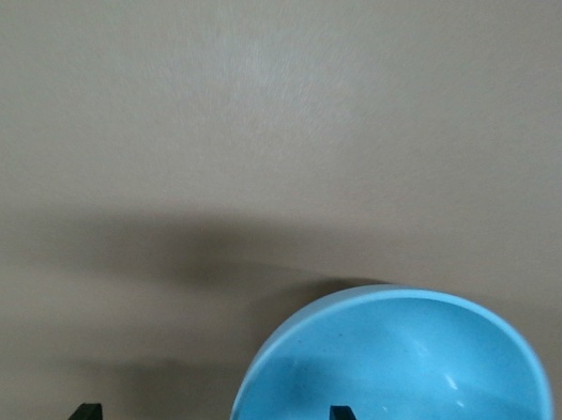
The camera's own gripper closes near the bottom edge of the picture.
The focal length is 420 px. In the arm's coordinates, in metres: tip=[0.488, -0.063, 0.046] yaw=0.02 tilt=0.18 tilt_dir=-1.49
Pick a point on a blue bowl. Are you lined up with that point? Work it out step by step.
Blue bowl: pixel (443, 385)
Where the gripper would land: (222, 350)
Error right in the picture ≈ 0.110 m
Error up in the picture ≈ -0.012 m
Picture right, in the arm's axes = (cos(yaw), sin(yaw)) = (cos(0.02), sin(0.02)) = (1.000, 0.020)
Picture up, in the arm's axes = (-sin(yaw), cos(yaw)) = (-0.020, 1.000)
Move = error right × picture right + error up × picture up = 0.110 × (1.000, 0.020) + (-0.012) × (-0.020, 1.000) = (0.110, -0.010) m
Target = tip + move = (0.488, -0.063) + (0.110, -0.010) = (0.598, -0.073) m
Length of the move = √(0.110² + (-0.010)²) = 0.110 m
Lined up (within 0.02 m)? 0.110 ≥ 0.02, so no
